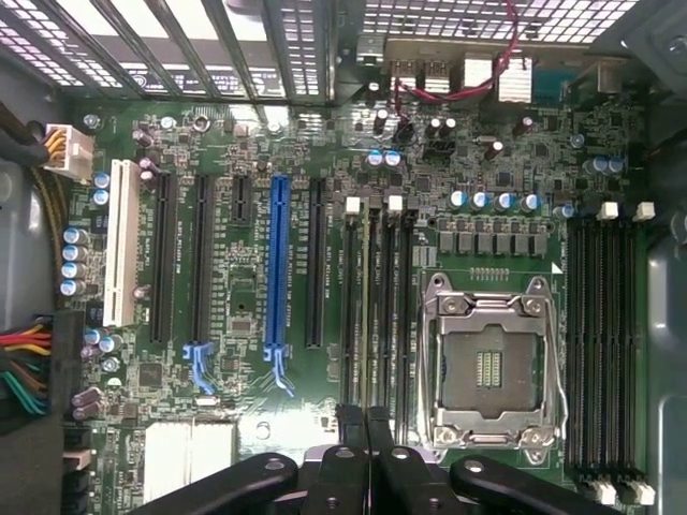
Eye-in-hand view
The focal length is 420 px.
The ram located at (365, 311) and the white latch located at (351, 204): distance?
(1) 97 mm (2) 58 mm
(2) 58 mm
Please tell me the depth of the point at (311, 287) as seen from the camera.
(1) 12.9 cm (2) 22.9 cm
(2) 22.9 cm
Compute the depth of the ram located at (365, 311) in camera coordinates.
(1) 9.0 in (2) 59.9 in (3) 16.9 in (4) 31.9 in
(1) 9.0 in
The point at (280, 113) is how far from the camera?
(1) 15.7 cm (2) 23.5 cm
(2) 23.5 cm
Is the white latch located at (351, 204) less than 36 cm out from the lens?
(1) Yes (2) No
(1) Yes
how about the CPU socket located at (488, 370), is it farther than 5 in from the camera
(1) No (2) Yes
(2) Yes
